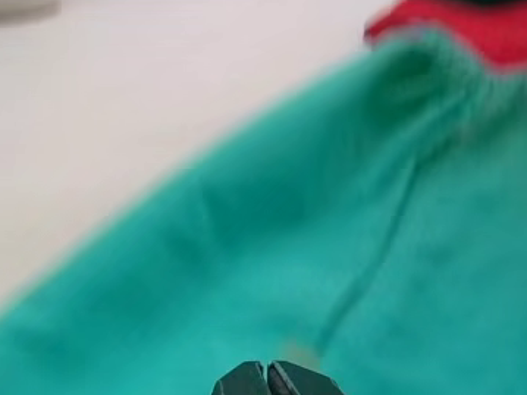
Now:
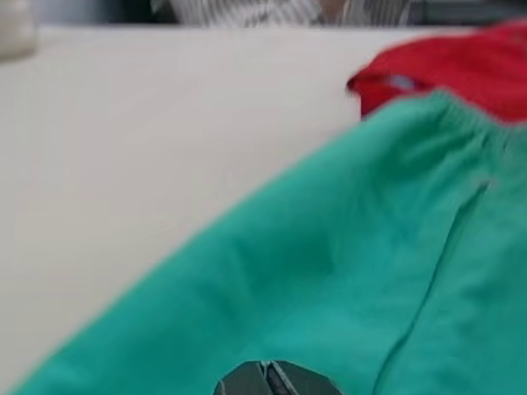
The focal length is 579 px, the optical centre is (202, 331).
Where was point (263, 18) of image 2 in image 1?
out of view
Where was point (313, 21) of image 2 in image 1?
out of view
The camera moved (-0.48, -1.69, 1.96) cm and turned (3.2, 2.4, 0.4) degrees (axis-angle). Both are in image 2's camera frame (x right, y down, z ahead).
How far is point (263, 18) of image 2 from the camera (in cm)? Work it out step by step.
Same point in image 1: out of view, so can't triangulate
Depth: about 84.8 cm
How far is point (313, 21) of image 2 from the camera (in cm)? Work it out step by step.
Same point in image 1: out of view, so can't triangulate
Depth: about 83.2 cm
